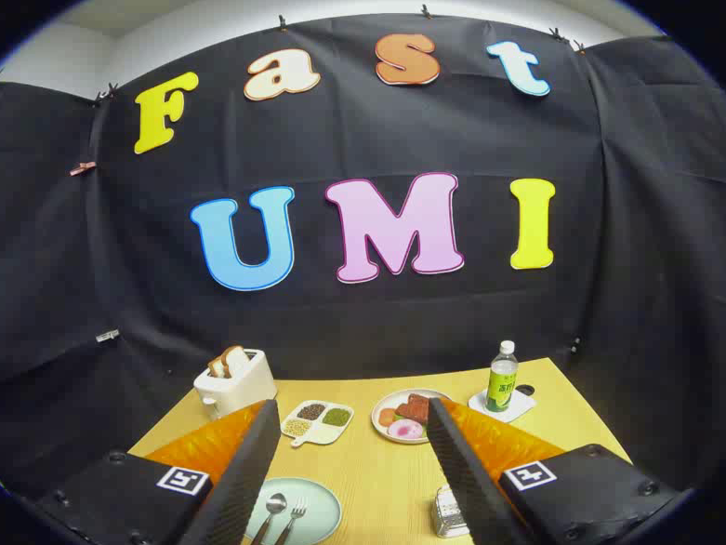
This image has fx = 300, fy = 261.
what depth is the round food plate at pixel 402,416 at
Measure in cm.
63.6

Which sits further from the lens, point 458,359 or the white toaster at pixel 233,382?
point 458,359

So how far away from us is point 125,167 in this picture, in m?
0.716

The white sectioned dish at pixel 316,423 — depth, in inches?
25.3

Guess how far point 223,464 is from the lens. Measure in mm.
74

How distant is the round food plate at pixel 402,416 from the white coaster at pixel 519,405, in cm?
28.4

